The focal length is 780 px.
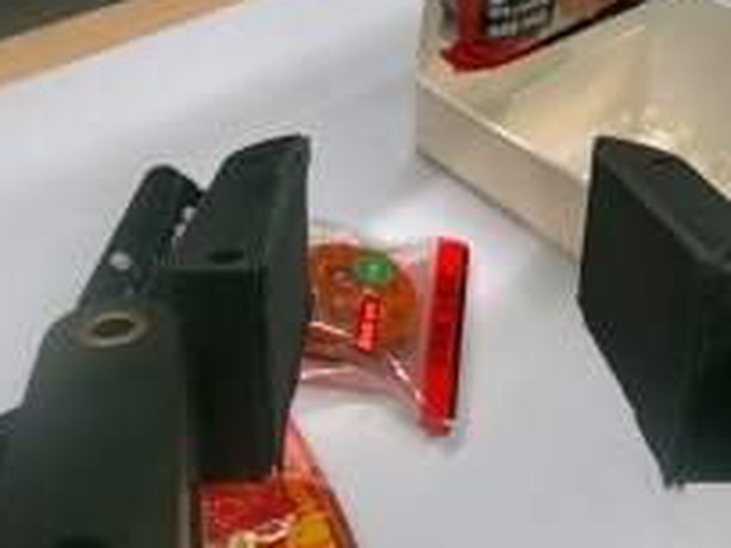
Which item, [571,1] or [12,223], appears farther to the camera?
[12,223]

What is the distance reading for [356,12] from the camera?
0.54 metres

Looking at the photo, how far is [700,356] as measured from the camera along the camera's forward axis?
8.1 cm

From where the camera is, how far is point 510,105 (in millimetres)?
392

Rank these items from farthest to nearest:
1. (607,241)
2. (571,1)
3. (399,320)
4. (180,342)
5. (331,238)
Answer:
(331,238) > (399,320) > (571,1) > (607,241) > (180,342)

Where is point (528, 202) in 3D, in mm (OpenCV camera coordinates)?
(81, -35, 378)

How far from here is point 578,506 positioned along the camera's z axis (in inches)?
11.42

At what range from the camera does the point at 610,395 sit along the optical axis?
1.072 feet

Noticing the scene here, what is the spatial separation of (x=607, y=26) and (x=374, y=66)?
0.477ft

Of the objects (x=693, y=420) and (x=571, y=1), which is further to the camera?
(x=571, y=1)

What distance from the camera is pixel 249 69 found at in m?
0.47

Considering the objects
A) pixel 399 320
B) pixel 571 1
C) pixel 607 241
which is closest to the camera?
pixel 607 241

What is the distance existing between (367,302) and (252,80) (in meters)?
0.20

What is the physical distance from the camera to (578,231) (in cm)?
36.3

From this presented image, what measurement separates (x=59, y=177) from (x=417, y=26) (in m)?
0.27

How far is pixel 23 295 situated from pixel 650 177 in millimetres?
302

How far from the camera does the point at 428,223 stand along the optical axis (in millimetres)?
391

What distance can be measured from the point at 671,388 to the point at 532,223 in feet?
1.01

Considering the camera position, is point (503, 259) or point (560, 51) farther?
point (560, 51)

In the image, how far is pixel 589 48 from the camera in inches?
16.74

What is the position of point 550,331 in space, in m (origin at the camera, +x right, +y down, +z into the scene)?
(0.084, 0.026, 0.349)

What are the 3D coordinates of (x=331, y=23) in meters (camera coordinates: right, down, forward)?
(-0.022, -0.171, 0.523)

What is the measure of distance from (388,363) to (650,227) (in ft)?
0.73
